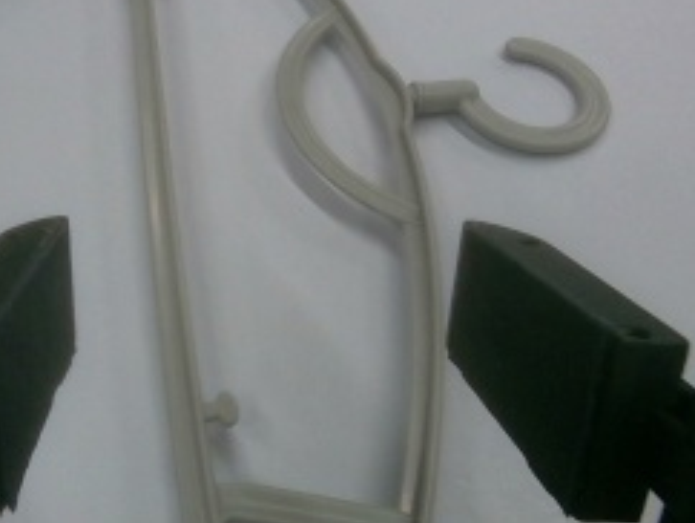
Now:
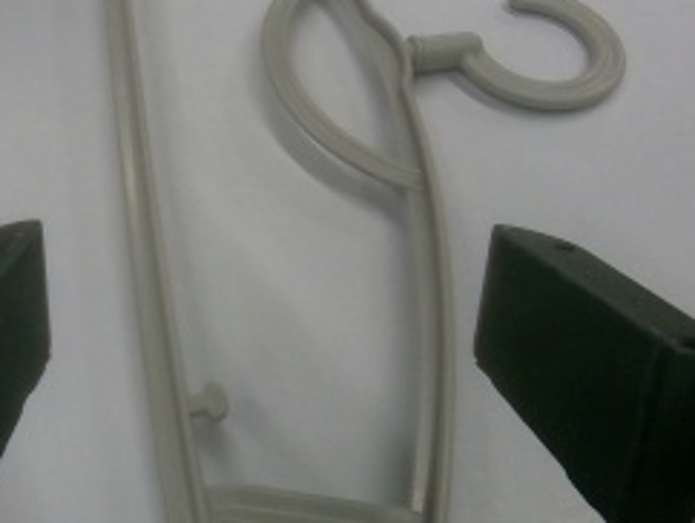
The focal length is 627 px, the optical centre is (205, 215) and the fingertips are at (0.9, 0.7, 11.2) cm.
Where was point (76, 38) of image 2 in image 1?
[104, 72]
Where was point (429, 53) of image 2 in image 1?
[429, 97]
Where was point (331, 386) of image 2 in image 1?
[332, 399]
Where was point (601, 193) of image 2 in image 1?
[585, 231]
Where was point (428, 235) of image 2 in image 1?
[423, 264]
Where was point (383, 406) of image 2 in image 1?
[378, 418]
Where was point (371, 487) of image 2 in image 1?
[366, 490]
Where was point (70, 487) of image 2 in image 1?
[94, 482]
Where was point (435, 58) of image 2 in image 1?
[434, 102]
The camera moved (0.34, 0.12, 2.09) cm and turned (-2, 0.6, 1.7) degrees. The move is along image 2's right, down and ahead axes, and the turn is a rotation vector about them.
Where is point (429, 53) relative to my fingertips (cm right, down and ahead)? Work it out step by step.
Same point in image 1: (429, 97)
Lens distortion: small, but the parallax is too slight for a reliable depth
Estimated depth: about 22.9 cm
Right of the camera = (x - centre x) * depth / focal length = (429 - 205) * 22.9 / 627 = 8.2 cm
Down from the camera = (y - centre y) * depth / focal length = (53 - 215) * 22.9 / 627 = -5.9 cm
From the fingertips = (right, down, depth) - fingertips = (8.2, -5.9, 22.9) - (0.9, 0.7, 11.2) = (7.3, -6.6, 11.7) cm
If I closed now, would that point be between the fingertips? no
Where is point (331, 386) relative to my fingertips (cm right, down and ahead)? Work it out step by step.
Same point in image 1: (332, 399)
Lens distortion: small
With the camera's turn undone = (332, 399) rotated by (2, -0.6, -1.7) degrees = (329, 371)
Shift in y = 371 - 386 = -15 px
Pixels from centre = 371 - 215 = 156 px
Depth = (focal length * move down - pixels from centre * move ahead) / shift = (627 * 0.12 - 156 * 2.09) / (-15) = (75.24 - 326.04) / (-15) = -250.8 / (-15) = 16.7 cm
Right of the camera = (x - centre x) * depth / focal length = (331 - 205) * 16.7 / 627 = 3.4 cm
Down from the camera = (y - centre y) * depth / focal length = (386 - 215) * 16.7 / 627 = 4.6 cm
From the fingertips = (right, down, depth) - fingertips = (3.4, 4.6, 16.7) - (0.9, 0.7, 11.2) = (2.5, 3.9, 5.5) cm
If I closed now, would that point be between the fingertips? no
